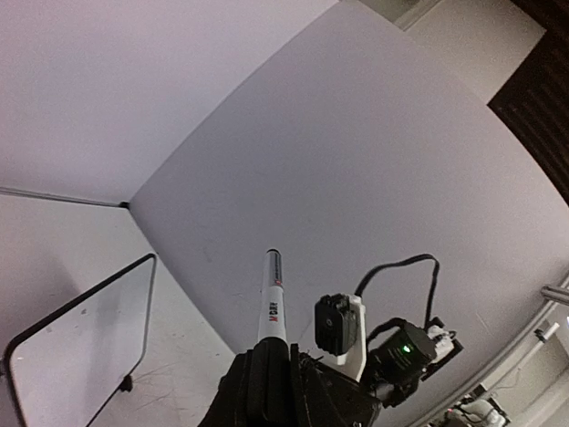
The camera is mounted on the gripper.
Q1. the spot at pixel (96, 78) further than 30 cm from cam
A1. yes

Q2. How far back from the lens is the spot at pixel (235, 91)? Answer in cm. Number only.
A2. 87.2

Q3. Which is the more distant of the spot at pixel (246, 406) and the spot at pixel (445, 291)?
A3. spot at pixel (445, 291)

